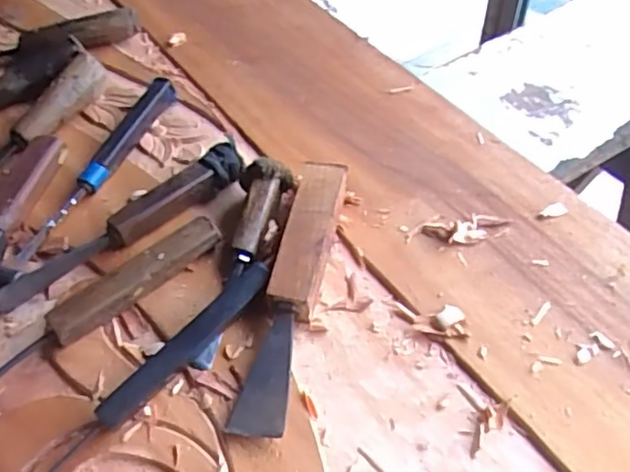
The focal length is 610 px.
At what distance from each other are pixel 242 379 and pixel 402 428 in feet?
0.370

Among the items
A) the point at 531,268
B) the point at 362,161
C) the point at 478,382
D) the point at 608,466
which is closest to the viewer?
the point at 608,466

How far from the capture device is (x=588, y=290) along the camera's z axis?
454 mm

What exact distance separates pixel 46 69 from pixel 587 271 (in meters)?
0.523

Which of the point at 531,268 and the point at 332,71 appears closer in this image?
the point at 531,268

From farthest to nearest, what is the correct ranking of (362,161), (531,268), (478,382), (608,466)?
(362,161)
(531,268)
(478,382)
(608,466)

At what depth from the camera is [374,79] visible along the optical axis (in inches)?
24.08

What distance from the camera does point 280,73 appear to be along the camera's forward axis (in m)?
0.630

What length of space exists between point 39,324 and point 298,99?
0.307m

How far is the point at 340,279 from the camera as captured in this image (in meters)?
0.474

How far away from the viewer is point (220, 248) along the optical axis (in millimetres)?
490

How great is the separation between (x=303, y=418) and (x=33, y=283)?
23.4cm

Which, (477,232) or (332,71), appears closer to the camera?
(477,232)

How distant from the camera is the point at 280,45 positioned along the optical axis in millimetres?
659

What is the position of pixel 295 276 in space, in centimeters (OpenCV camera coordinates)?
(-1.4, 2.9, 43.8)

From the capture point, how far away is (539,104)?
621 mm

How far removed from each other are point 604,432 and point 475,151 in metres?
0.260

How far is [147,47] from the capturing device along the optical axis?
665mm

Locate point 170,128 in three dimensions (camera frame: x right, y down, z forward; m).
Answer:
(-0.138, -0.103, 0.589)

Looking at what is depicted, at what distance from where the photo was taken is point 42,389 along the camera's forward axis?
427 millimetres

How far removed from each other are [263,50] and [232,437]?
0.422 metres

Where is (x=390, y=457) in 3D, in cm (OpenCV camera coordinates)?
(4.8, 14.1, 38.9)
